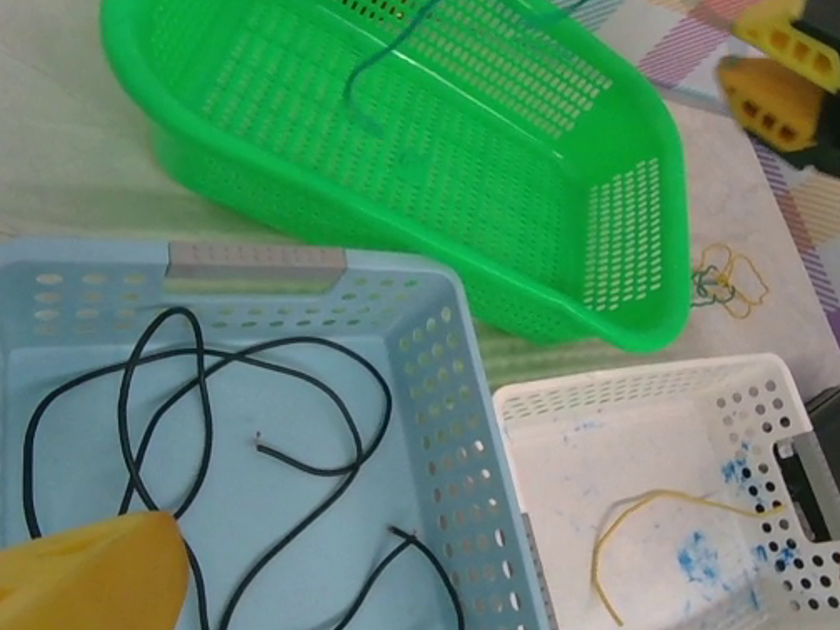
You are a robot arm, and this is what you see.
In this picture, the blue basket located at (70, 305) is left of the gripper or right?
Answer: left
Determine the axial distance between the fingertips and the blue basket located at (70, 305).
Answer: The blue basket located at (70, 305): 6.9 inches.
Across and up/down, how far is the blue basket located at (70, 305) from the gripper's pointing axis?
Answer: Go 7.2 inches to the left and 1.9 inches down.
